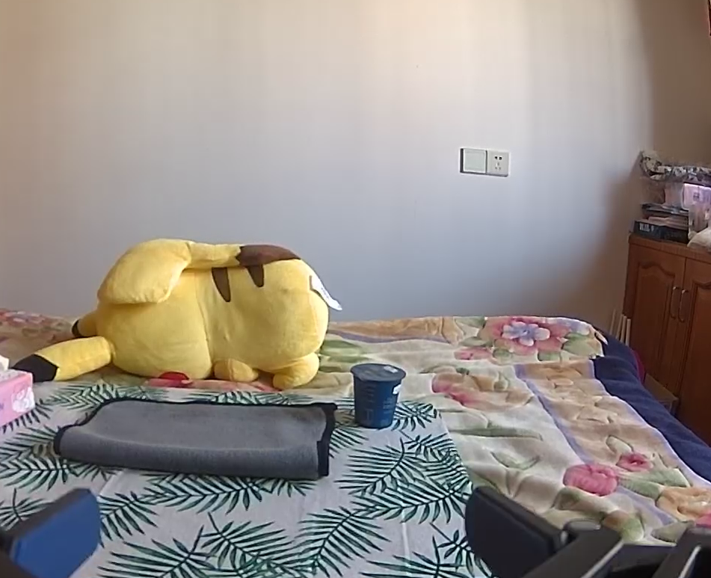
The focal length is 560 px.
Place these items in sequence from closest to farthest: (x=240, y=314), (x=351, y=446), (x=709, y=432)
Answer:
(x=351, y=446), (x=240, y=314), (x=709, y=432)

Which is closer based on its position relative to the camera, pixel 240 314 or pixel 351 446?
pixel 351 446

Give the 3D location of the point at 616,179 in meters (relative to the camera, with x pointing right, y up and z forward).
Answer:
(0.904, 0.396, 1.744)

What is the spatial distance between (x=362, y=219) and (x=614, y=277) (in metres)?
0.906

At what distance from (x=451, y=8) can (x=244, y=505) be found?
1.702 m

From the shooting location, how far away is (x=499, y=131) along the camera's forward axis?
172.2 cm

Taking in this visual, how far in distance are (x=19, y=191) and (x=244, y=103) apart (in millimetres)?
870

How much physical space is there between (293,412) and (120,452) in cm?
21.5

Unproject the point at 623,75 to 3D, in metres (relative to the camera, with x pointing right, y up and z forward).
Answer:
(0.948, 0.767, 1.684)

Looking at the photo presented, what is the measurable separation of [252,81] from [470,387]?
1.285 m

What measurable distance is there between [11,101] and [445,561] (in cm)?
202.7

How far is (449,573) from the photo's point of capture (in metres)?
0.368

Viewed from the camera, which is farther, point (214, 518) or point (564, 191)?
point (564, 191)

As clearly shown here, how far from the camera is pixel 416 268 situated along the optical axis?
1.793 meters

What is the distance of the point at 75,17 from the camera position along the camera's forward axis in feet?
5.280

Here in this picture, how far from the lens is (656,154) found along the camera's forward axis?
5.645ft

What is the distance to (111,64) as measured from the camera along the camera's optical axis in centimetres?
164.9

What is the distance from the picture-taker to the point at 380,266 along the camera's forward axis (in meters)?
1.792

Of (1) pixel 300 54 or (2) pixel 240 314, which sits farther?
(1) pixel 300 54

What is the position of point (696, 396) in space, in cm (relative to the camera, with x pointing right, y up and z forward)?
(95.9, -25.9, 131.0)

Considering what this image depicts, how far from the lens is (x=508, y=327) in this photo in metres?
1.086

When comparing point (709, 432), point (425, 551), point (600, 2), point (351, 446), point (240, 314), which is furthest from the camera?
point (600, 2)

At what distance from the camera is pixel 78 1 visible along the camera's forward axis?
1598 millimetres
